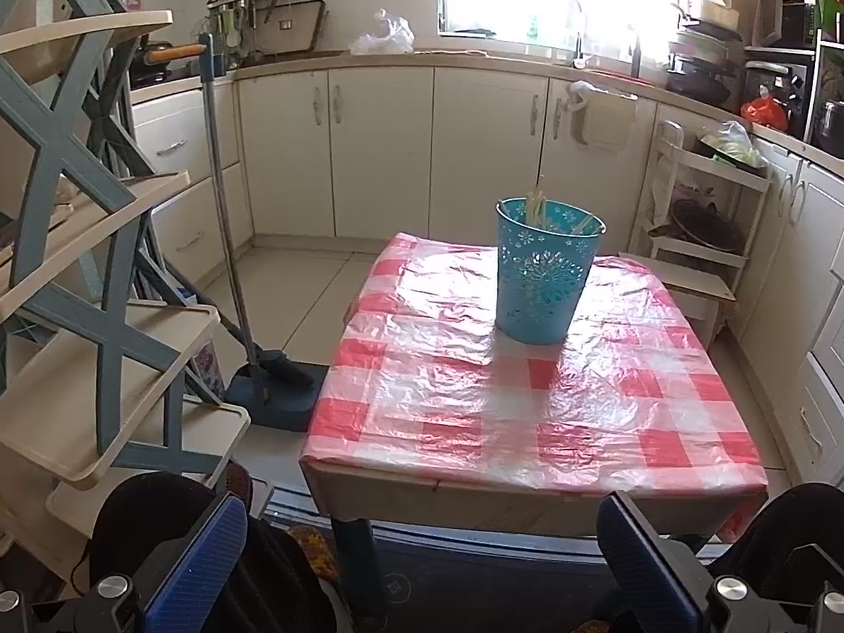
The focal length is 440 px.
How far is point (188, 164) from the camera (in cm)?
118.8
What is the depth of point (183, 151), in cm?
113.8
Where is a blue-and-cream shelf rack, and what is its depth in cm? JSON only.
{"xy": [68, 252], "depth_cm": 22.8}
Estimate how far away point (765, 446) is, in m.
0.941
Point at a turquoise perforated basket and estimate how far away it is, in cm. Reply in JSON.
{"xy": [546, 270], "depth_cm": 47.5}
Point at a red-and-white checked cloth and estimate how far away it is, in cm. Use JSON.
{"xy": [535, 401], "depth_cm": 46.7}
